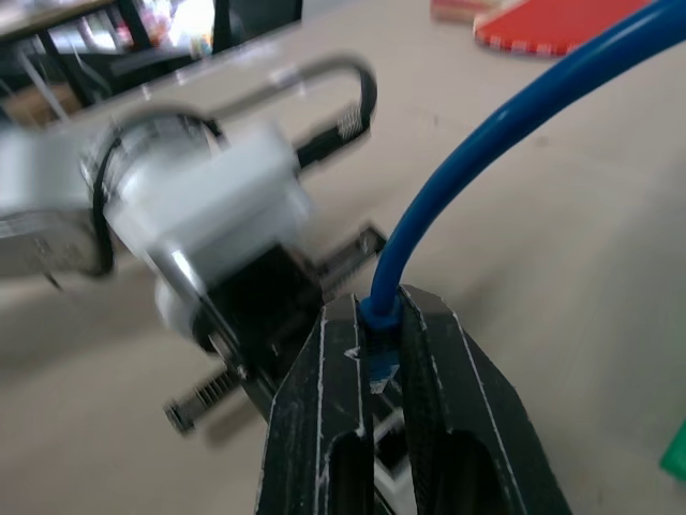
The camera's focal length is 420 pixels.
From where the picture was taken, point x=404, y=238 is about 0.072 metres away.
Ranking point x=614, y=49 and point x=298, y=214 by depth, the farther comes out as point x=298, y=214.
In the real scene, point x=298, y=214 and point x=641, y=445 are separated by 0.136 metres, point to point.
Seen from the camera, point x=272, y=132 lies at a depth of 0.137 metres.
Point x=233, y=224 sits 0.131 metres from the camera.
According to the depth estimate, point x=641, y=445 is 0.136 metres from the camera.
